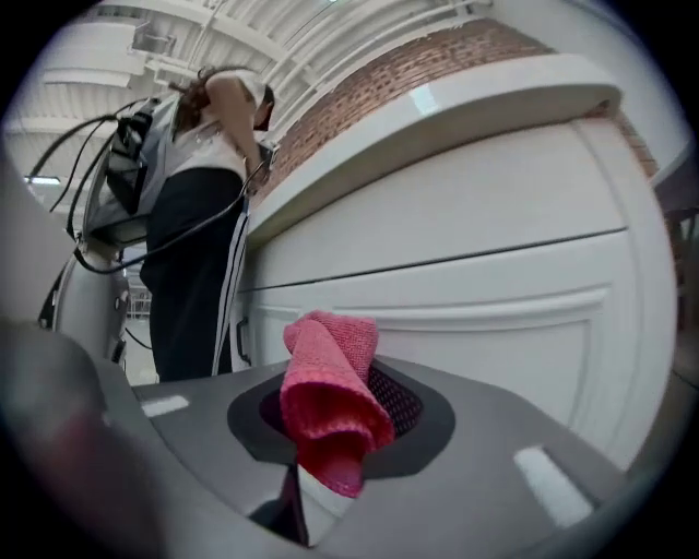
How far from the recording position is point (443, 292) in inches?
4.51

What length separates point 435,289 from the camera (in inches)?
4.67

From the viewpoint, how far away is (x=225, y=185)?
0.854 ft

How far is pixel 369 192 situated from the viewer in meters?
0.165

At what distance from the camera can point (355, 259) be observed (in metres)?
0.170

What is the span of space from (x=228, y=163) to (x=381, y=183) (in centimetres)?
35.6

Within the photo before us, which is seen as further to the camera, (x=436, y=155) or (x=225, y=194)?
(x=225, y=194)

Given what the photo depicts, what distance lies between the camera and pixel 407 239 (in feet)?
0.445

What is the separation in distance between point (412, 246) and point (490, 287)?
0.068m

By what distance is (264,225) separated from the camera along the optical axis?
0.259 meters

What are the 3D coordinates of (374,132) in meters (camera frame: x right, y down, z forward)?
(0.022, -0.127, 0.119)

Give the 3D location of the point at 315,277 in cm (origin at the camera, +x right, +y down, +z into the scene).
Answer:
(-4.4, 0.3, 20.9)

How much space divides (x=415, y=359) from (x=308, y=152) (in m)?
1.541

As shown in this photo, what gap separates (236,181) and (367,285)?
0.362 metres

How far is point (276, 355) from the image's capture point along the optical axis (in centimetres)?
27.0

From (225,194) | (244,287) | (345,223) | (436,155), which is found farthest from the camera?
(244,287)

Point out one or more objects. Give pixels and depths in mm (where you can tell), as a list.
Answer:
- white drawer panel [492,318]: 92 mm
- cloth [328,392]

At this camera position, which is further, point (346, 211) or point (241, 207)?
point (241, 207)
